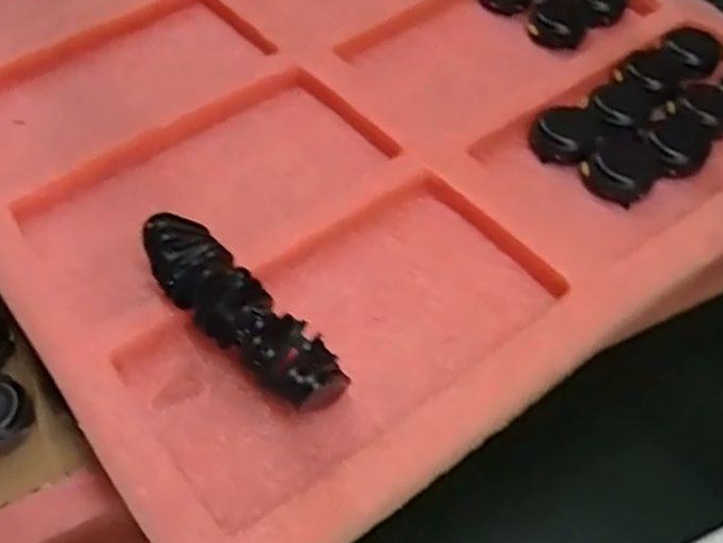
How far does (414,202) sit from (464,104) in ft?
0.230

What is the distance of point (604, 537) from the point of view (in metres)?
0.445

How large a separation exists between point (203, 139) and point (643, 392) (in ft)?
0.921

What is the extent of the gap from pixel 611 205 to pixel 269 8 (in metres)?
0.207

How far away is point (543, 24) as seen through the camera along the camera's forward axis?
0.413 metres

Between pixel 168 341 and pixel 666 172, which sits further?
pixel 666 172

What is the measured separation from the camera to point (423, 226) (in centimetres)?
33.3

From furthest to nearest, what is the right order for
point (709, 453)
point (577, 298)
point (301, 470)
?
1. point (709, 453)
2. point (577, 298)
3. point (301, 470)

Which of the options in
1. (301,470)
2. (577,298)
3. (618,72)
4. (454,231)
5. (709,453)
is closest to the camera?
(301,470)

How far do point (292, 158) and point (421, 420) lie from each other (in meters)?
0.146

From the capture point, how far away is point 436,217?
33.5 centimetres

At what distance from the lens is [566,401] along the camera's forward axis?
0.443 m

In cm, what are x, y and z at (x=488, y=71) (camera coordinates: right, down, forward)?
(6.3, -10.2, 39.9)

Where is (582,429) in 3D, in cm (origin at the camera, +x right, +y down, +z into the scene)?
(12.1, 8.8, 44.5)

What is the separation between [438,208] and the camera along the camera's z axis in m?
0.335

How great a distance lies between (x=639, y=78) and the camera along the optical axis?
1.277 ft

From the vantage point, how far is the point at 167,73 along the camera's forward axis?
1.283 feet

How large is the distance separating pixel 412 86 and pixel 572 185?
0.093 metres

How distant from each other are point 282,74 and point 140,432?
201 millimetres

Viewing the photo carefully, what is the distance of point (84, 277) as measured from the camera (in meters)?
0.304

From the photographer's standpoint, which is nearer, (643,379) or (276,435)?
(276,435)

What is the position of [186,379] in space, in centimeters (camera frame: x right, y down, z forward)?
(-6.7, 4.1, 28.3)

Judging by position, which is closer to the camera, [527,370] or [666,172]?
[527,370]
